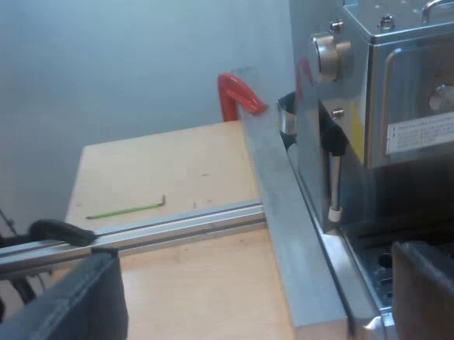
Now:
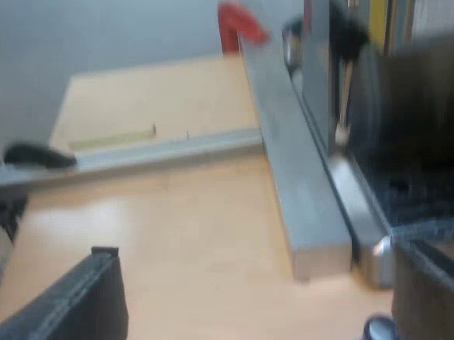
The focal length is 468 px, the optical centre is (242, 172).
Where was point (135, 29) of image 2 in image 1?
[142, 97]
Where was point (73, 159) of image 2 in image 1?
[92, 235]
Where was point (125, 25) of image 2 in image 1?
[132, 94]
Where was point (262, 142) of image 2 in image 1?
[263, 214]
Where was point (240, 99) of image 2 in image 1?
[241, 169]
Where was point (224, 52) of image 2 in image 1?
[224, 120]
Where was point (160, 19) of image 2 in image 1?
[165, 88]
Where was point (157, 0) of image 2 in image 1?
[162, 71]
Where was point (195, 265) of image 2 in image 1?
[206, 338]
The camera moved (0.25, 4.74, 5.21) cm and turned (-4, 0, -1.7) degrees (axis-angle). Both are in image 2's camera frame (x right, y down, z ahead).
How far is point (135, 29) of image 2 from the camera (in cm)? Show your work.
Same point in image 1: (142, 97)
Lens distortion: small
With the camera's turn undone = (142, 97) rotated by (4, 0, 1.7) degrees = (143, 60)
Shift in y = 60 - 29 = 31 px
Pixels from centre = 60 - 172 = -112 px
Depth = (focal length * move down - pixels from centre * move ahead) / shift = (468 * 4.74 - (-112) * 5.21) / 31 = (2218.32 - (-583.52)) / 31 = 2801.84 / 31 = 90.4 cm
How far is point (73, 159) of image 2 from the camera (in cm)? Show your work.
Same point in image 1: (92, 235)
Lens distortion: small
With the camera's turn undone = (92, 235) rotated by (4, 0, 1.7) degrees = (92, 198)
Shift in y = 198 - 159 = 39 px
Pixels from centre = 198 - 172 = 26 px
Depth = (focal length * move down - pixels from centre * move ahead) / shift = (468 * 4.74 - 26 * 5.21) / 39 = (2218.32 - 135.46) / 39 = 2082.86 / 39 = 53.4 cm
